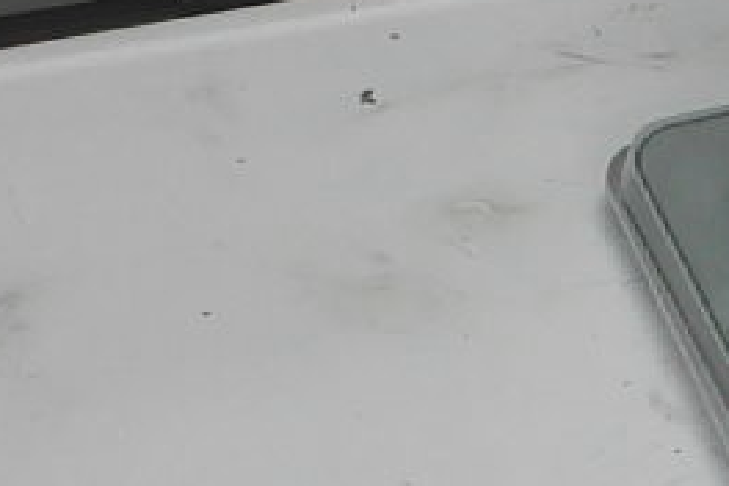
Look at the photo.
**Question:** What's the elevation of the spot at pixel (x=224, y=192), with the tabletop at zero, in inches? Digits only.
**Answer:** 0.0

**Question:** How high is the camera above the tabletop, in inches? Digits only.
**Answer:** 15.1

